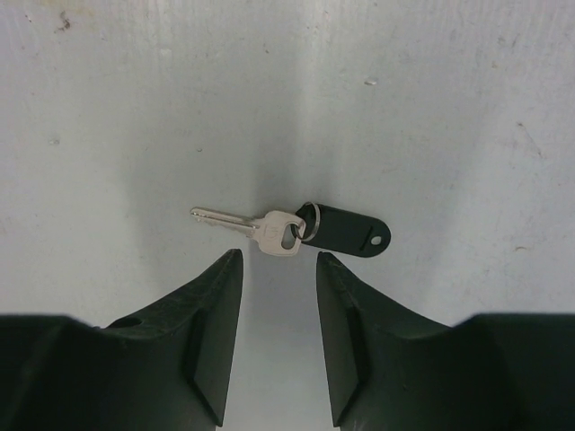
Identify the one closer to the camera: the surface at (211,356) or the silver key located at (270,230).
The nearer one is the surface at (211,356).
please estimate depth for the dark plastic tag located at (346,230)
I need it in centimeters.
16.5 cm from the camera.
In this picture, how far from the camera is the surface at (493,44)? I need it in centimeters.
Roughly 13.4 cm from the viewpoint.
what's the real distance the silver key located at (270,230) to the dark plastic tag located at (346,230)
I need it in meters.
My estimate is 0.035 m.
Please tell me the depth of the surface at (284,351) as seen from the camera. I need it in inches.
Somewhere near 8.1 in.
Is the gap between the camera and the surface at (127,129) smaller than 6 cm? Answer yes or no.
No.
